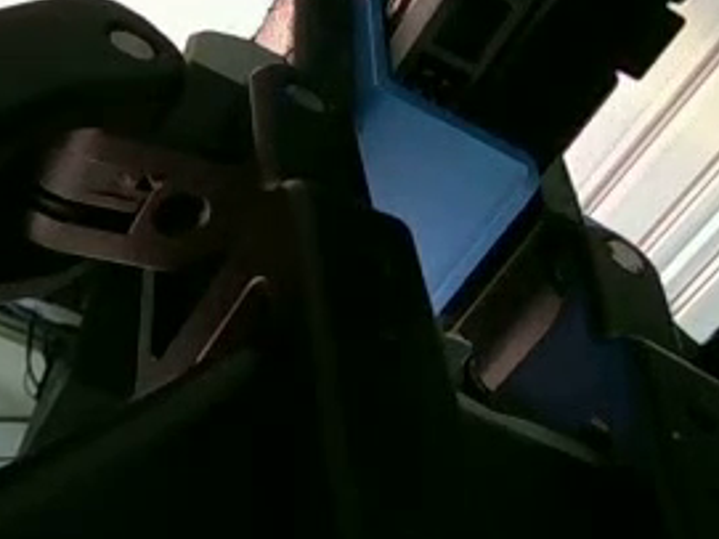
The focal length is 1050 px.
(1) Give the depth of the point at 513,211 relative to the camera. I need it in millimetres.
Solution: Roughly 137 mm.
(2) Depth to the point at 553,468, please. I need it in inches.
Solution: 3.6 in or so.
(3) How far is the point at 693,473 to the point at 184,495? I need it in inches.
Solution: My estimate is 1.7 in.
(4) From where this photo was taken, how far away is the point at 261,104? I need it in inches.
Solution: Roughly 4.3 in.
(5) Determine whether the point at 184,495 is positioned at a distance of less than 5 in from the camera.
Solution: yes
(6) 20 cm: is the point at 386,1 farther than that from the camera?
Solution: no
